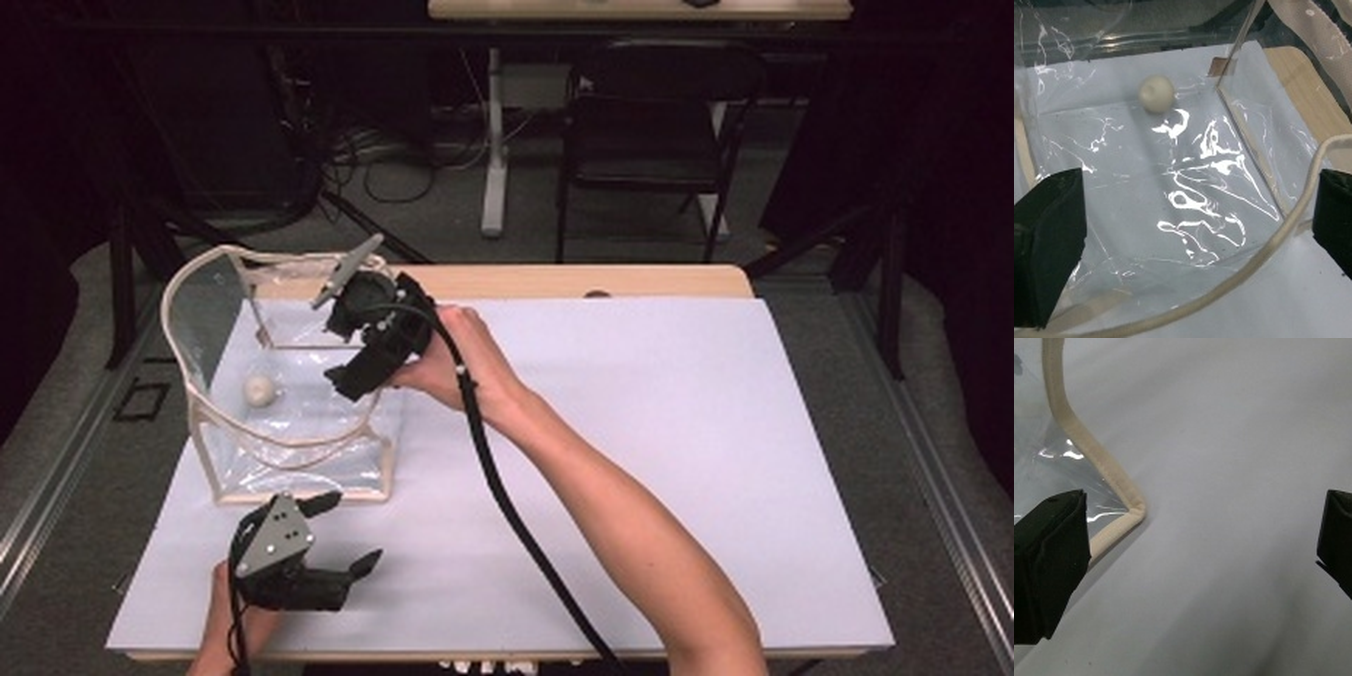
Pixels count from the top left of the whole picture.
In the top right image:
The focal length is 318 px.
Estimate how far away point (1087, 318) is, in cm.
26.2
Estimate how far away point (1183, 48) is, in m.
0.423
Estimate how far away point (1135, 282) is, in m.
0.284
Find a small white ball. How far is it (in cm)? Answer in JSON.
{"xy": [1157, 93], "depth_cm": 37.6}
